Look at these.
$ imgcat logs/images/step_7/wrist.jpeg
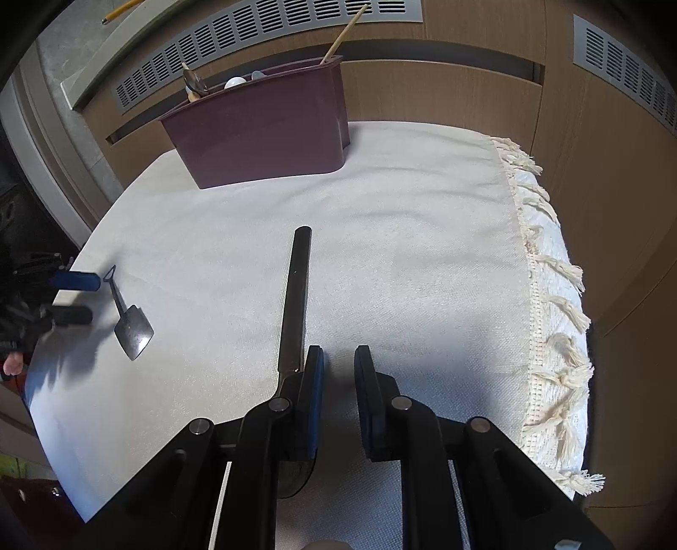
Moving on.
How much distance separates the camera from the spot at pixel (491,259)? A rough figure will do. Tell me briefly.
About 0.14 m from the camera.

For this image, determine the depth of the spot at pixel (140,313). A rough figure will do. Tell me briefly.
Approximately 0.17 m.

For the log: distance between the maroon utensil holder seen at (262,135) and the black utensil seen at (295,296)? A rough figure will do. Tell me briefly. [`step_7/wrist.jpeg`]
Close to 0.16 m.

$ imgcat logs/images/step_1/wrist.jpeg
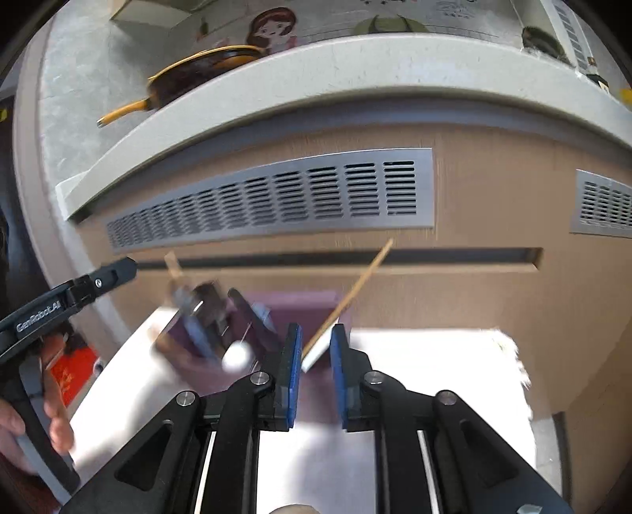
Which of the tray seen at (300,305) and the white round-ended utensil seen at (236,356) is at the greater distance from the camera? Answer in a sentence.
I think the tray.

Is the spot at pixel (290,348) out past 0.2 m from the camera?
No

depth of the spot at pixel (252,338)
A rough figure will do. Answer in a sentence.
I'd estimate 0.22 m.

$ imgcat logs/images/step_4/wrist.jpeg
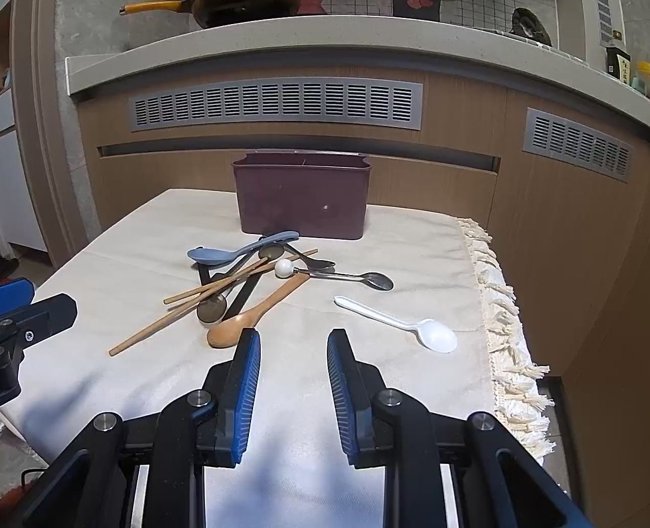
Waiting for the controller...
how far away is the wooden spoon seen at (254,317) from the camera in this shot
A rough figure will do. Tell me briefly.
Somewhere near 0.30 m.

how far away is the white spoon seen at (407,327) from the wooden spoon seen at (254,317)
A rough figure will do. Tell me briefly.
Looks like 0.15 m.

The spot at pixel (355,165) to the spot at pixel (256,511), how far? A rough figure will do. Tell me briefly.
Estimated: 0.44 m.

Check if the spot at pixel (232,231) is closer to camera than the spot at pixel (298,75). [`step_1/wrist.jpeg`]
No

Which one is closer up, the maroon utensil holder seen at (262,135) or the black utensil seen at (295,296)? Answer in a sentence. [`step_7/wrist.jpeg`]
I'd say the black utensil.

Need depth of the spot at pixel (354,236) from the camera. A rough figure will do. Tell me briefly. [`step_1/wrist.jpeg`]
Looks like 0.26 m.

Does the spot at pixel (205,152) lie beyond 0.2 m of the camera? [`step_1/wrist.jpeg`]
Yes

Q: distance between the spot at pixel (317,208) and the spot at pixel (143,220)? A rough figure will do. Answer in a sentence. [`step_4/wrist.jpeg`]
It comes to 0.31 m.

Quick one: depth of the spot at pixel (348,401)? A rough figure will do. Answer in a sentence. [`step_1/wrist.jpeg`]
I'd estimate 0.07 m.

